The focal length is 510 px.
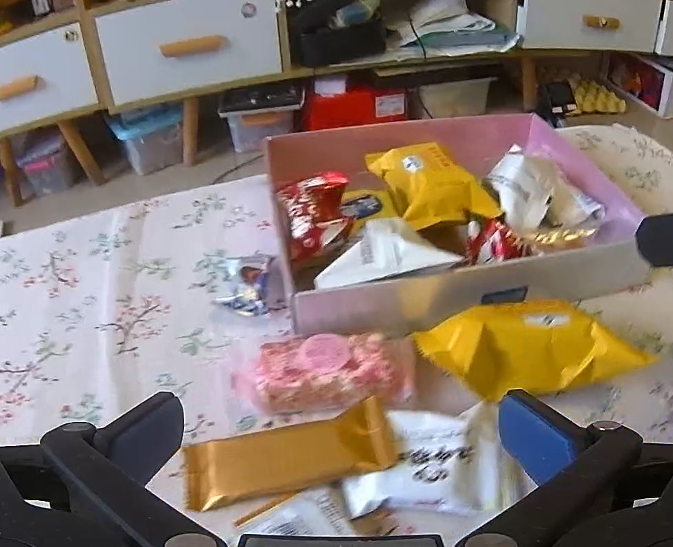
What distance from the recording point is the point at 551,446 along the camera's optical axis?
10.6cm

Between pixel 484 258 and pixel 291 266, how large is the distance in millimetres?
119

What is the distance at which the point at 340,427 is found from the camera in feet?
0.788

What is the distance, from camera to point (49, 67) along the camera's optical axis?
0.861 meters

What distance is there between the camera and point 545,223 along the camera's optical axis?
366 millimetres

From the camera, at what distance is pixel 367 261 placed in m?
0.280

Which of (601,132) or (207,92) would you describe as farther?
(207,92)

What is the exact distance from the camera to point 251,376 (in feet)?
0.863

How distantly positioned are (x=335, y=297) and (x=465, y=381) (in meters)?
0.083

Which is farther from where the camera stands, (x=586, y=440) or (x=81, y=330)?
(x=81, y=330)

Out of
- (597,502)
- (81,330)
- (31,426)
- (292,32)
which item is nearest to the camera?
(597,502)

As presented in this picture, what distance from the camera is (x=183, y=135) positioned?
108.7cm

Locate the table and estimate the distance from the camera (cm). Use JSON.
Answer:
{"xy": [19, 293], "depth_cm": 35.4}

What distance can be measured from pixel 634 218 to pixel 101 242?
41.5cm

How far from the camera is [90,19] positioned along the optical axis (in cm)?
82.7

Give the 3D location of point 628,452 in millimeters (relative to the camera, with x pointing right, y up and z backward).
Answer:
(54, -33, -80)

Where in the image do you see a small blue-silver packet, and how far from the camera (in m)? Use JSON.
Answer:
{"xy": [246, 286], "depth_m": 0.324}

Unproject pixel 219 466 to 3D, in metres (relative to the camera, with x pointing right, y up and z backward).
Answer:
(-0.058, -0.095, -0.236)

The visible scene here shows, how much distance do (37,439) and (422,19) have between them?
1.090 meters
